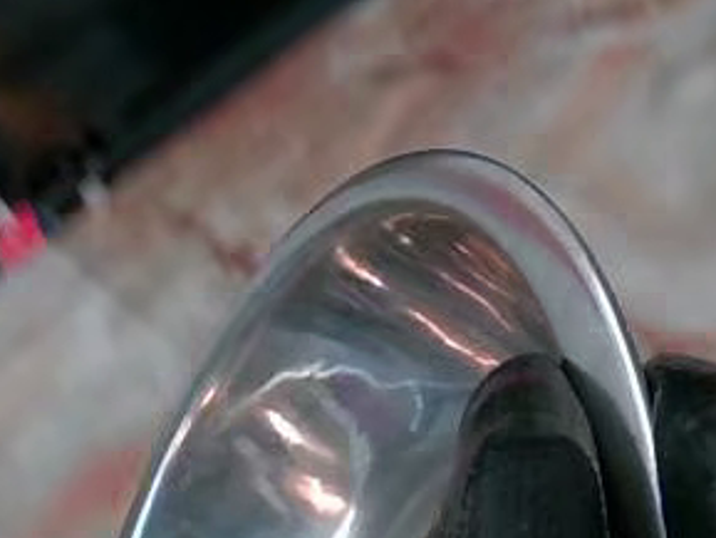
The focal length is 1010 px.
The z-distance from the camera to the spot at pixel [583, 55] is 415 mm.
The depth of the spot at pixel [338, 338] is 181 mm.
From the viewpoint, the spot at pixel [120, 388] is farther than the spot at pixel [288, 400] by approximately 283 mm.
The camera sees the spot at pixel [670, 48] at a depth of 373 mm.
From the look of it, the spot at pixel [675, 326] is 260 mm from the camera.
The photo places the spot at pixel [137, 410] at a depth of 447 mm.
